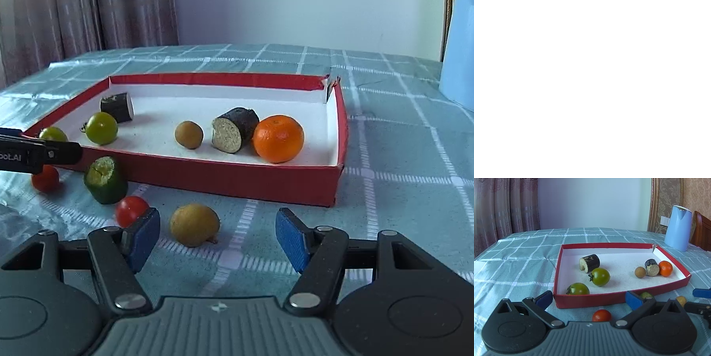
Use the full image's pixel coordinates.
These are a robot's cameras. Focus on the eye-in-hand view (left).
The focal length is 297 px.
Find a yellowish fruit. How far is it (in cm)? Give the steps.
Pixel: (195, 225)
Endpoints: (170, 230), (219, 219)
Size in pixels = √((219 − 170)² + (230 − 219)²) = 50 px
True size ≈ 3.2 cm
Depth = focal length × true size / size in pixels = 297 × 3.2 / 50 = 19.0 cm
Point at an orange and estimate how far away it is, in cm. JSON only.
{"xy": [278, 137], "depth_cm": 24.0}
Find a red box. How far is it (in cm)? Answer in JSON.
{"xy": [222, 180], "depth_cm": 21.2}
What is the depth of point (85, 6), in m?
0.983
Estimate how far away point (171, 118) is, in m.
0.344
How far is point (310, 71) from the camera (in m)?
0.471
